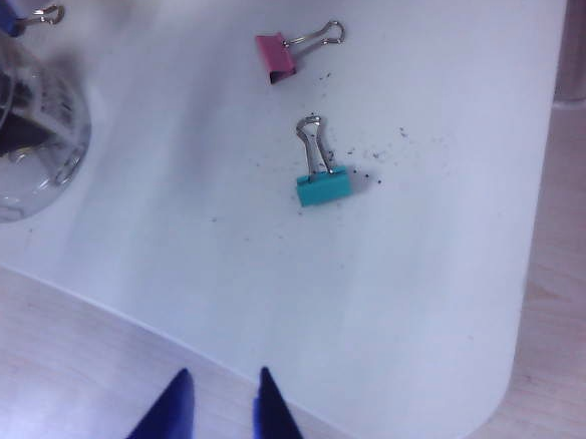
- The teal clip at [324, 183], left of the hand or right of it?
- Right.
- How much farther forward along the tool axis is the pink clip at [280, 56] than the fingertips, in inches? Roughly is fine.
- 8 in.
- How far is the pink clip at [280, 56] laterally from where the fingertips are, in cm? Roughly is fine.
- 1 cm right.
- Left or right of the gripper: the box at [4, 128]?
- Left.
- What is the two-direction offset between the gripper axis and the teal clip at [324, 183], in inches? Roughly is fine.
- 1 in right, 1 in down.
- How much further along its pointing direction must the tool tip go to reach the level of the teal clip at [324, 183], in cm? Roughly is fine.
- 13 cm.
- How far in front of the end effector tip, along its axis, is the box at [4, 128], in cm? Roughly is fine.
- 14 cm.
